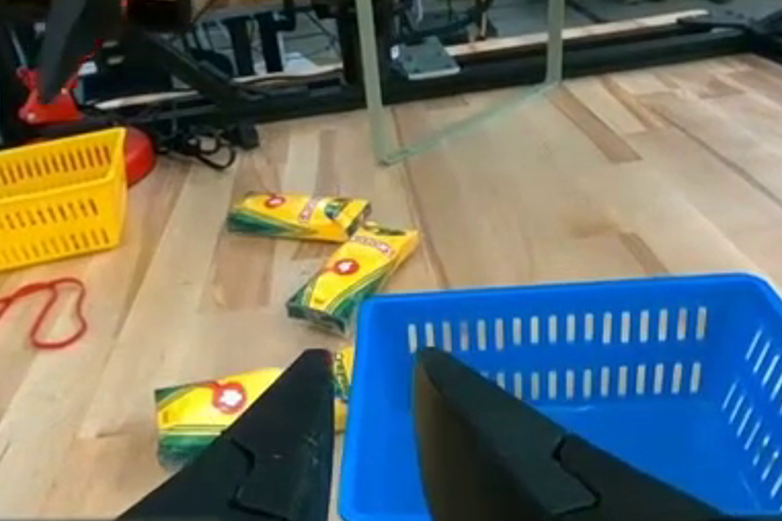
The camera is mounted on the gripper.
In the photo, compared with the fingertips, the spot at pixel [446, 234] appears higher.
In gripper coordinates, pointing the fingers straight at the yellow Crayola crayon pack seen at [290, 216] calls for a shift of 3.3 cm to the left and 6.8 cm down.
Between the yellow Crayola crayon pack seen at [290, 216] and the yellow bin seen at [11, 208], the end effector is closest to the yellow Crayola crayon pack.
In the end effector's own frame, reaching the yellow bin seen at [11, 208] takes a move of 22.0 cm to the left, 6.2 cm down and 33.4 cm forward.
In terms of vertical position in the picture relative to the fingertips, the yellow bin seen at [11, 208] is further up.
